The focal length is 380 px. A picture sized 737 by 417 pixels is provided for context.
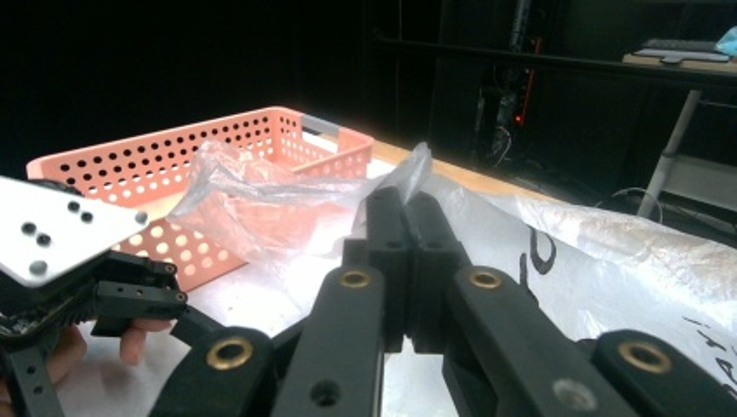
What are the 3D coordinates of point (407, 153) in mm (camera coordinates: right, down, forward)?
(67, -92, 642)

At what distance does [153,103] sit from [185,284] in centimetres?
96.9

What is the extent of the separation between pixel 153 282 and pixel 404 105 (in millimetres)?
1464

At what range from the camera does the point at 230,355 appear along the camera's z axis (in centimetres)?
5.8

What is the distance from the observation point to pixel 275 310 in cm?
30.6

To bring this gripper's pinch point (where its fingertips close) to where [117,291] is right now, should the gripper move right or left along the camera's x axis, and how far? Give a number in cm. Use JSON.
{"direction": "left", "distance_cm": 15.0}

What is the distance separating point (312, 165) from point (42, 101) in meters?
0.916

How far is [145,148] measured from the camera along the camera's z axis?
43.7 cm

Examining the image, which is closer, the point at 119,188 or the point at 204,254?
the point at 204,254

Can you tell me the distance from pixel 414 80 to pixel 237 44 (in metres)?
0.675

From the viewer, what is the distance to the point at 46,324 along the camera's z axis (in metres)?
0.179

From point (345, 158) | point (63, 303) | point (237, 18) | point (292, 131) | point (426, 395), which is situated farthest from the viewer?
point (237, 18)

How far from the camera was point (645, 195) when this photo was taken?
1402 mm

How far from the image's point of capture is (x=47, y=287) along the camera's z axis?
179 millimetres

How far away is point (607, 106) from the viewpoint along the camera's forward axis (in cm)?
158.9

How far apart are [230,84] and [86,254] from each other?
1.210m

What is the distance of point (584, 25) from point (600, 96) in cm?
36.6

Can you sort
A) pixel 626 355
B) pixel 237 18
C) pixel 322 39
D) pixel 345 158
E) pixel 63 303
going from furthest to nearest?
pixel 322 39, pixel 237 18, pixel 345 158, pixel 63 303, pixel 626 355

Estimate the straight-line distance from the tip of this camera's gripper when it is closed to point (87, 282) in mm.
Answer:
183

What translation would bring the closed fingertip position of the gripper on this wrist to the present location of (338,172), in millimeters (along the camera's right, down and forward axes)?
(-40, -43, 282)

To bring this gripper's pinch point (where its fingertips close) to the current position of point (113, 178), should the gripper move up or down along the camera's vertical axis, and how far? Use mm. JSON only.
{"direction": "up", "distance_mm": 41}

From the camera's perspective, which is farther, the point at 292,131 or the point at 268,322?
the point at 292,131

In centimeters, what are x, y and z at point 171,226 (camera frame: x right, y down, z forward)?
(-15.1, 1.4, 29.0)

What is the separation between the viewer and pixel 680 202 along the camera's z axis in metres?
1.413

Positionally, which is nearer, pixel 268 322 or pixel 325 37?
pixel 268 322

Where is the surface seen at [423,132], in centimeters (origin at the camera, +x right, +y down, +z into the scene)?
(23.2, -31.6, 158.6)

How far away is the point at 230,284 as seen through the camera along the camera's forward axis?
33.5 cm
